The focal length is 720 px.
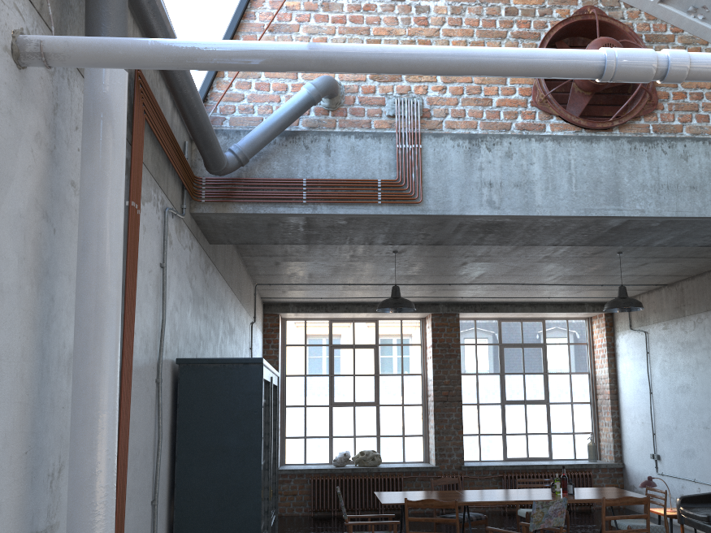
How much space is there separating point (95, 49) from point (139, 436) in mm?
2269

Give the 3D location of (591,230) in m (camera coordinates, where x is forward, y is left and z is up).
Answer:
(6.12, -2.02, 0.31)

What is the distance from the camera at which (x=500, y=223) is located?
587cm

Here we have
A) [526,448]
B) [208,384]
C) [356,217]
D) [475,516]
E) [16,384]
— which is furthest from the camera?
[526,448]

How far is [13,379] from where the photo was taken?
2.25m

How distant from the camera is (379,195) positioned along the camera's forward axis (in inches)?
218

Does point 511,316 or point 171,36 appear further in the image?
point 511,316

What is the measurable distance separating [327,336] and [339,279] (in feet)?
11.5

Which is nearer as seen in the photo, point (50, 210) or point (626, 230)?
point (50, 210)

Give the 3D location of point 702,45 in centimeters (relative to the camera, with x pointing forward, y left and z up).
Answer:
(611, -294, 188)

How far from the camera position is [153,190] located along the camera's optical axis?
422 centimetres

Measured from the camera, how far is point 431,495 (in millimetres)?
8609

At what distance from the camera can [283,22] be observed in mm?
5914

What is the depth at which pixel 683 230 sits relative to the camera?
6.14m

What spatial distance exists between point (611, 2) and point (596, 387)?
995cm

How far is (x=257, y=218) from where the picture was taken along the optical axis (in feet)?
18.5

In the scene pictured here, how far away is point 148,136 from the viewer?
13.5ft

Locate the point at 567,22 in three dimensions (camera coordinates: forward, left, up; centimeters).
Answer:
(602, -177, 203)

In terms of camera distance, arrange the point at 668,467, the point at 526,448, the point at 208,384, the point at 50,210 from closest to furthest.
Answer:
the point at 50,210
the point at 208,384
the point at 668,467
the point at 526,448

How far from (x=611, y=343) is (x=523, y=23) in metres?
9.41

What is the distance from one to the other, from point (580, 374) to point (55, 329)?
1342cm

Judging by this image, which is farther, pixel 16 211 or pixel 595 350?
pixel 595 350

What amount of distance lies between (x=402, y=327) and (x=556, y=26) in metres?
9.19
